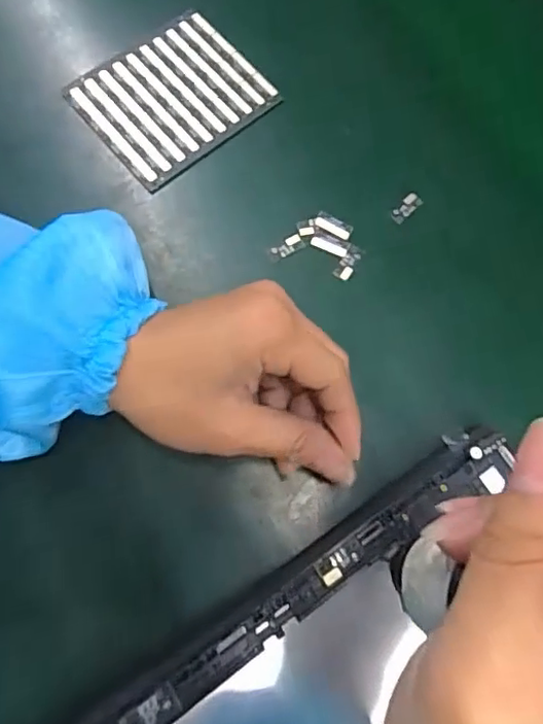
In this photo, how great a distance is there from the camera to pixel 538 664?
12.4cm

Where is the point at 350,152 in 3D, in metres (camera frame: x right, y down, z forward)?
(0.046, -0.124, 0.331)

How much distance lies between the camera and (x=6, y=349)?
237 millimetres

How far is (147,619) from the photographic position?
289mm

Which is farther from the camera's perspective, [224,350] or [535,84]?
[535,84]

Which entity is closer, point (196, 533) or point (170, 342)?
point (170, 342)

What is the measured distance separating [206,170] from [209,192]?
0.01 meters

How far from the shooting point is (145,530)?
0.30 meters

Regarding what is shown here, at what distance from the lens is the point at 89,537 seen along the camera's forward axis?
0.985 feet

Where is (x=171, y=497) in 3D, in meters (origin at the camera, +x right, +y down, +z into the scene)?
(-0.047, 0.060, 0.304)

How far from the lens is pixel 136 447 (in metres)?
0.31

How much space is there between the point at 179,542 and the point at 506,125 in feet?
1.07

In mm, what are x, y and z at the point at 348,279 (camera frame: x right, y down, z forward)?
(42, -48, 321)

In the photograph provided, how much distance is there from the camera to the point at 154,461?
306 mm

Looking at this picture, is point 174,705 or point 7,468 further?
point 7,468

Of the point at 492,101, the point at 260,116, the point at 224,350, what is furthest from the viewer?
the point at 492,101

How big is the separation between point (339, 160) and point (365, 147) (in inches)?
0.72

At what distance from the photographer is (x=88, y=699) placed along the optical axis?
27.6 cm

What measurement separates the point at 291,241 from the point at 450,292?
0.333ft

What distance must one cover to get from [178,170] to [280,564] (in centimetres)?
20.8

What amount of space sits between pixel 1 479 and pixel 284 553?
13.7 centimetres

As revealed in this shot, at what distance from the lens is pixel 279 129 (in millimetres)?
331

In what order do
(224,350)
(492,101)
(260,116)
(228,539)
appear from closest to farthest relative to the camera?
1. (224,350)
2. (228,539)
3. (260,116)
4. (492,101)
